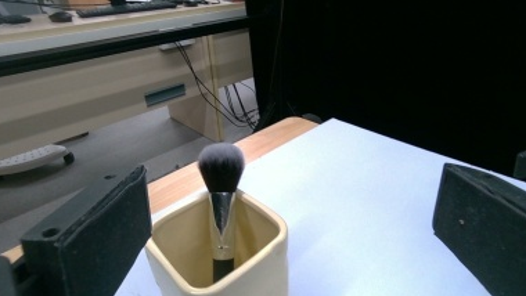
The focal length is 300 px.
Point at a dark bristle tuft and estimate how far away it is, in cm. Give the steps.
Position in the image: (220, 161)
Opposite edges: (221, 143), (221, 191)
Size in pixels = 191 − 143 = 48 px
Physical size ≈ 3.6 cm
Depth = focal length × physical size / size in pixels = 300 × 3.6 / 48 = 22.5 cm
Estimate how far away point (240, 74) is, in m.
1.68
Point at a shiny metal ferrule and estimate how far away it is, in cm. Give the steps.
Position in the image: (220, 198)
Opposite edges: (222, 192), (222, 259)
Size in pixels = 259 − 192 = 67 px
Physical size ≈ 5.2 cm
Depth = focal length × physical size / size in pixels = 300 × 5.2 / 67 = 23.3 cm
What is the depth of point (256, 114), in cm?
194.9
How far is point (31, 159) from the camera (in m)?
1.51
